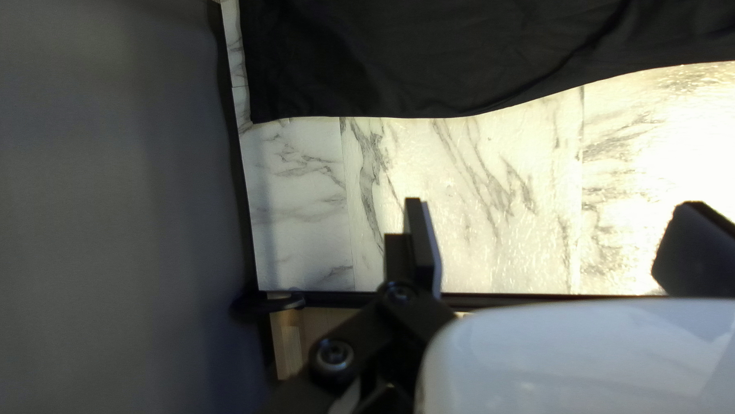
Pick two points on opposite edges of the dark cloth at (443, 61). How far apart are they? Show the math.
Actual span ≈ 56.7 cm
Endpoints: (245, 61), (711, 61)
Span in the image = 711 − 245 = 466 px
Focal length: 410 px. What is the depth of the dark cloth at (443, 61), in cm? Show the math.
Distance = focal length × actual span ÷ span in the image = 410 × 56.7 ÷ 466 = 49.9 cm
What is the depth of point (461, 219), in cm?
55.8
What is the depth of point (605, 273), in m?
0.530
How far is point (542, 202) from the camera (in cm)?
53.0
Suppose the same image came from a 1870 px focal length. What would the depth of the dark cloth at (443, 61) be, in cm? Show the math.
Distance = focal length × actual span ÷ span in the image = 1870 × 56.7 ÷ 466 = 227.5 cm
